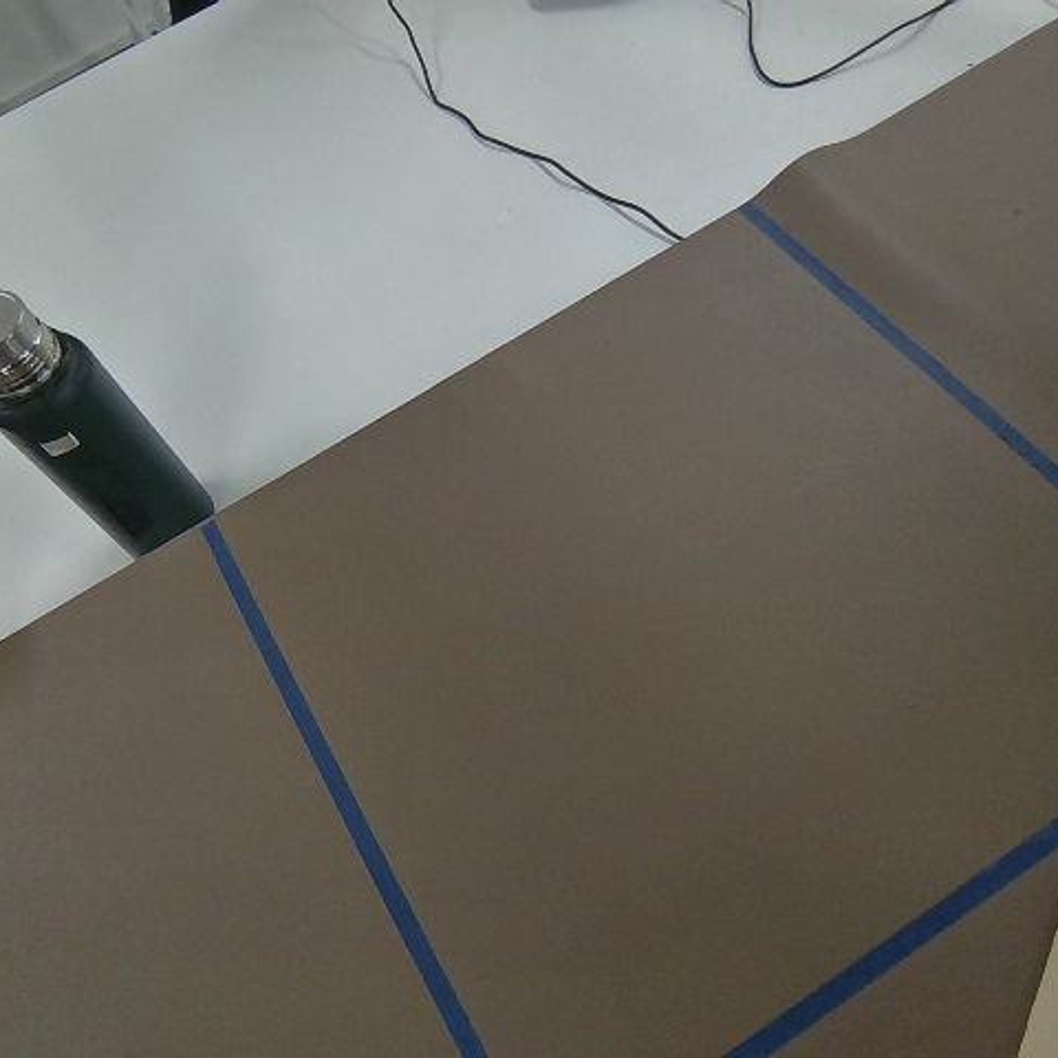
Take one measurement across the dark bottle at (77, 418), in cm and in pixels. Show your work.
True size ≈ 6.5 cm
Opposite edges: (35, 461), (114, 382)
Size in pixels = √((114 − 35)² + (461 − 382)²) = 112 px
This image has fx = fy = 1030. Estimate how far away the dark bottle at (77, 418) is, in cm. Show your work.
Distance = focal length × true size ÷ size in pixels = 1030 × 6.5 ÷ 112 = 59.8 cm
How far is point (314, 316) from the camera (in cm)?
84.0
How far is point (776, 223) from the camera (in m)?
0.659
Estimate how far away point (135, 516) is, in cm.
66.5
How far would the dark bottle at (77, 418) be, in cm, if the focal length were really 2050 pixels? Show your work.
Distance = focal length × true size ÷ size in pixels = 2050 × 6.5 ÷ 112 = 119.0 cm
